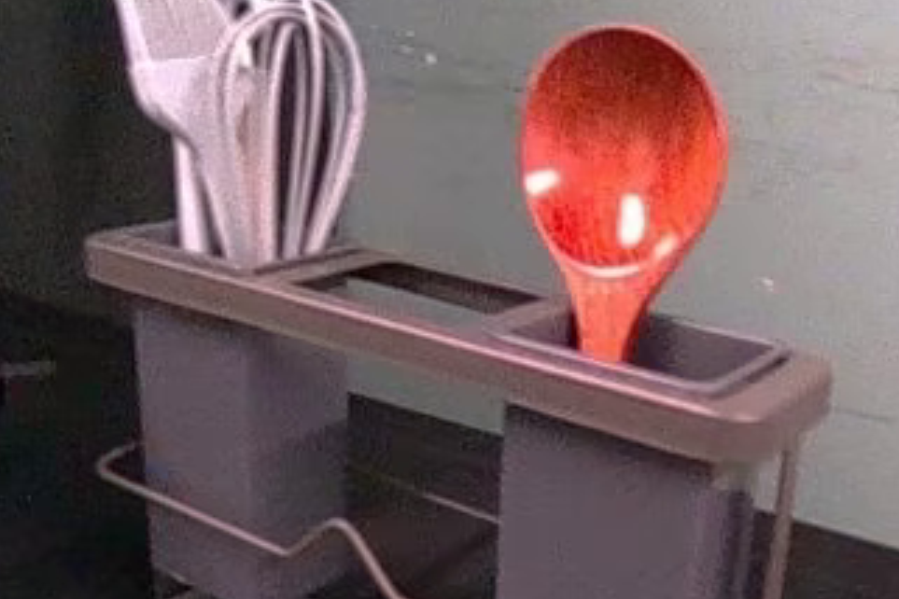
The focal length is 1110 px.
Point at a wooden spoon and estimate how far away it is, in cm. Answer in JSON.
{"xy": [623, 127], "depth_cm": 30.4}
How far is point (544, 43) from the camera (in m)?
0.894
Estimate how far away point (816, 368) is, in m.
0.282
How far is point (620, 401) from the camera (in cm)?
25.6
